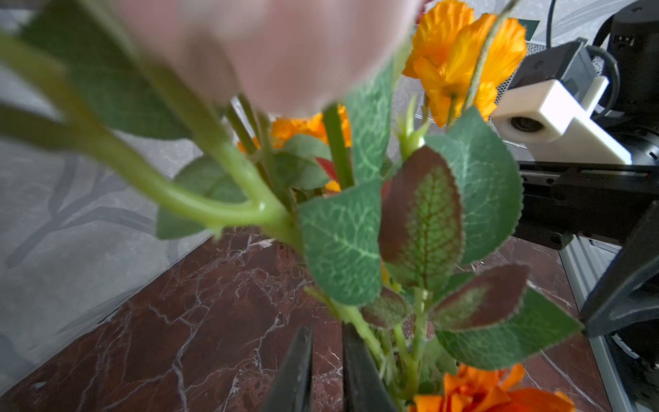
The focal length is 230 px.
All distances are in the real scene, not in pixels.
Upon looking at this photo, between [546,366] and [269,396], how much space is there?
522 millimetres

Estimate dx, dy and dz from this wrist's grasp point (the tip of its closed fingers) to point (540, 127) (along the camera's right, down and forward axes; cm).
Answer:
(13.4, -9.6, 5.0)

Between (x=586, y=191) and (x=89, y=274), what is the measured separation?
0.56m

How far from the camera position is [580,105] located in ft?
0.46

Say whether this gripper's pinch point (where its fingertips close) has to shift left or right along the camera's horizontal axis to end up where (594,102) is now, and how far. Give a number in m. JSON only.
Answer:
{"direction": "right", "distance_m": 0.161}

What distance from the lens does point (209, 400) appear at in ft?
0.95

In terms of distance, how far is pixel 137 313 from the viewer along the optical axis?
356 millimetres

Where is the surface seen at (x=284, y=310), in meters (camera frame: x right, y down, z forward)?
(-0.075, 0.166, 0.388)

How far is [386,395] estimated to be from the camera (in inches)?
2.38

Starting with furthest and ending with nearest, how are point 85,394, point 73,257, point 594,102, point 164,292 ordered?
1. point 164,292
2. point 73,257
3. point 85,394
4. point 594,102

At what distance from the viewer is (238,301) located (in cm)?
38.9

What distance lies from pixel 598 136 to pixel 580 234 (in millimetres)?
80

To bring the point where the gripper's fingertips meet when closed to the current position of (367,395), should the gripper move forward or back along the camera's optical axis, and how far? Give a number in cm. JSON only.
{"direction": "back", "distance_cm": 3.6}

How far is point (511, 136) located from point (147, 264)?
0.53 m

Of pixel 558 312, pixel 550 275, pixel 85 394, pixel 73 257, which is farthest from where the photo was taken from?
pixel 550 275

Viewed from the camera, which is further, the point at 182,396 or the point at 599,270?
the point at 599,270

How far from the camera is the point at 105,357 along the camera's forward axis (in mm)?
310

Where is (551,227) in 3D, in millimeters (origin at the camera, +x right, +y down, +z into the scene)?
(188, 18, 194)

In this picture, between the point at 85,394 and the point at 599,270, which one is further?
the point at 599,270

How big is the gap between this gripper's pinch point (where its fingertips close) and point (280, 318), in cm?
31.7

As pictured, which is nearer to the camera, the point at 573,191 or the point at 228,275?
the point at 573,191

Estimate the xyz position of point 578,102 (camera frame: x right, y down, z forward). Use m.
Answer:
(0.152, -0.058, 0.140)

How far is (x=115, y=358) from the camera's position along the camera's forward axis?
31.0 centimetres

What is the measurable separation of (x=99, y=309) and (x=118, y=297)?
0.02 m

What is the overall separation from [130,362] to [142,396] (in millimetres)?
50

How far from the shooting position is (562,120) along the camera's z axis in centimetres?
13.5

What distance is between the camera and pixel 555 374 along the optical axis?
1.200 feet
